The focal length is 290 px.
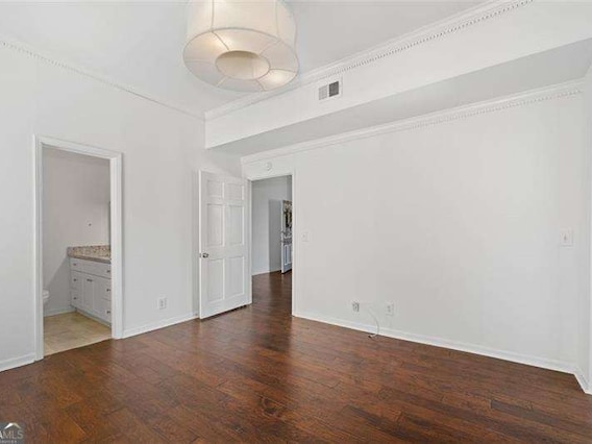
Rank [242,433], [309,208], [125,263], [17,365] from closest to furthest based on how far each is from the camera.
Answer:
[242,433], [17,365], [125,263], [309,208]

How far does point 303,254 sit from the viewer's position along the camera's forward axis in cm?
407

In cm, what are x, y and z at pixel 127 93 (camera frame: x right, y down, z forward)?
(-192, -147, 332)

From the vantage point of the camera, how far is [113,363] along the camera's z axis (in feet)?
8.76

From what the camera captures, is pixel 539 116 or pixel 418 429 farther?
pixel 539 116

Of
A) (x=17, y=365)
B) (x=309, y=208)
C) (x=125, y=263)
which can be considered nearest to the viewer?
(x=17, y=365)

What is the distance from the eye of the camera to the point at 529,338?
2.65 metres

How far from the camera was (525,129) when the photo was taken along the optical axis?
2.67m

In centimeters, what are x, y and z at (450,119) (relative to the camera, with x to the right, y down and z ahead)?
(157, -104, 301)

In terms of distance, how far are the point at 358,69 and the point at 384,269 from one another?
2.14 m

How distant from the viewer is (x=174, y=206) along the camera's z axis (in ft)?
12.4

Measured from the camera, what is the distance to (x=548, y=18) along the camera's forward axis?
1982mm

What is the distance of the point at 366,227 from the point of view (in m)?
3.55

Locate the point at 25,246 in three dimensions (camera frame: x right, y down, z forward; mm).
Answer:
(-2411, 217, 2589)

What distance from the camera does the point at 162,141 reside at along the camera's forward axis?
144 inches

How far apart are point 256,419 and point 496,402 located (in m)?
1.68

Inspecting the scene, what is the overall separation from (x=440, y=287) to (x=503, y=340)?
684mm

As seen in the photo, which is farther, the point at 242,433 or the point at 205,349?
the point at 205,349

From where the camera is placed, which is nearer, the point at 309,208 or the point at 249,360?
the point at 249,360

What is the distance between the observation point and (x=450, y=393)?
2.20 m

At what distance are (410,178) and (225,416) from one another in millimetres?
2801

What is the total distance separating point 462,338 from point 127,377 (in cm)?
310

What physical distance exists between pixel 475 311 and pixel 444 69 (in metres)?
2.23
